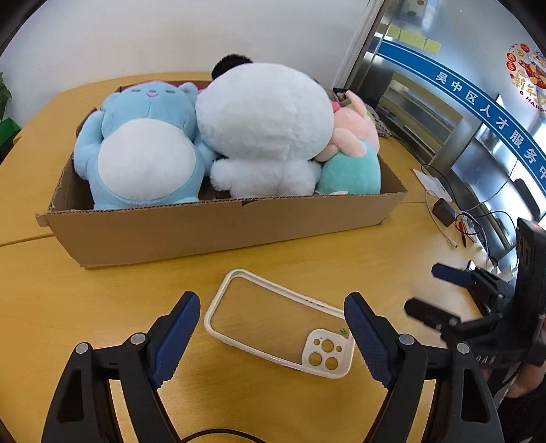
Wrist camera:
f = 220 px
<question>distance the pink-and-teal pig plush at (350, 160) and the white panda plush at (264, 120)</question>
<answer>131 millimetres</answer>
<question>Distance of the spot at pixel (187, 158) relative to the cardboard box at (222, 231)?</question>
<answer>81 millimetres</answer>
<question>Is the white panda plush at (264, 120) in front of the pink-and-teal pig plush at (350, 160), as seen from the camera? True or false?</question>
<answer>true</answer>
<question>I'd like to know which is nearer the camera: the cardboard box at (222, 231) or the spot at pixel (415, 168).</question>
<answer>the cardboard box at (222, 231)</answer>
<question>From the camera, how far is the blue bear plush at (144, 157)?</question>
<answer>165 millimetres</answer>
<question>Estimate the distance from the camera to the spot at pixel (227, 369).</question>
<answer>156 millimetres</answer>
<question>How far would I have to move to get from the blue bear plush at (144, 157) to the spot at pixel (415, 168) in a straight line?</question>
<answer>831 millimetres</answer>
